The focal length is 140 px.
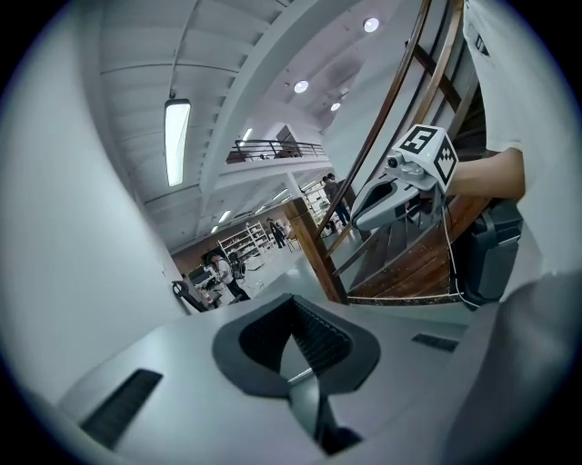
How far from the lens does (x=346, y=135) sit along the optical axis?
175.9 centimetres

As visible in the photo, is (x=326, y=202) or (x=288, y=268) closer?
(x=288, y=268)

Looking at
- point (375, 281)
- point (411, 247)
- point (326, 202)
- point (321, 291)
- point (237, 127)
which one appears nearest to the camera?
point (411, 247)

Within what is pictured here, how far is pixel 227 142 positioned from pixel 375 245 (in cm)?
242.1

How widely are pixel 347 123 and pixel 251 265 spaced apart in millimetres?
5369

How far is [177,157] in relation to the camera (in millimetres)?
1001

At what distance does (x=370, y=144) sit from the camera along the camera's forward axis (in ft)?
2.095

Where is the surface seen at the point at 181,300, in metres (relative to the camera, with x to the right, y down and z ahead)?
(-1.262, 0.822, 1.224)

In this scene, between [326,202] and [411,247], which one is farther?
[326,202]

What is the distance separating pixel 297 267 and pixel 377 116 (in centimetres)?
305.6

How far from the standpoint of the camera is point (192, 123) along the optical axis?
103.5 centimetres

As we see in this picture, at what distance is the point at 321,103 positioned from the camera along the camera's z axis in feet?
16.802

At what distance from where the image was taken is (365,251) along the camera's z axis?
93.5 centimetres

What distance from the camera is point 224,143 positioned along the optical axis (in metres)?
1.395

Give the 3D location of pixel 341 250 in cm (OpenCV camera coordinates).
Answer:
(115.6, 47.9, 298.9)

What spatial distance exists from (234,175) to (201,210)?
4.727ft

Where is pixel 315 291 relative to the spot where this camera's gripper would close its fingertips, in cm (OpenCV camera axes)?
(35.8, 89.3, 182.1)

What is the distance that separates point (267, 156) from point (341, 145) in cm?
274.5

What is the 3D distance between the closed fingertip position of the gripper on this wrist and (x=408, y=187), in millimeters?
209

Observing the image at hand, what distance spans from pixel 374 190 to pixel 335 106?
26.776ft

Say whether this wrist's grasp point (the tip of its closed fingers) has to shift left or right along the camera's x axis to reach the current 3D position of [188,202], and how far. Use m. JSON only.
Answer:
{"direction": "left", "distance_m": 2.406}

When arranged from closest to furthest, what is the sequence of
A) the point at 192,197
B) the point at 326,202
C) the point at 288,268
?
the point at 192,197 → the point at 288,268 → the point at 326,202

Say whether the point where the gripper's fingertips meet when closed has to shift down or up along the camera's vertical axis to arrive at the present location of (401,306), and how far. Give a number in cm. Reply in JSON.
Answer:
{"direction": "down", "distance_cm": 67.1}

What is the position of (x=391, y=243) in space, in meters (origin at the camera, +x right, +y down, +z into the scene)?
(1.048, 0.152, 1.231)

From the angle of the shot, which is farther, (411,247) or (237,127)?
(237,127)

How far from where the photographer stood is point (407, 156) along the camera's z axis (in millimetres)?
161

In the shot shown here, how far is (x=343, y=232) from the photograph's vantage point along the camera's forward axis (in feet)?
3.317
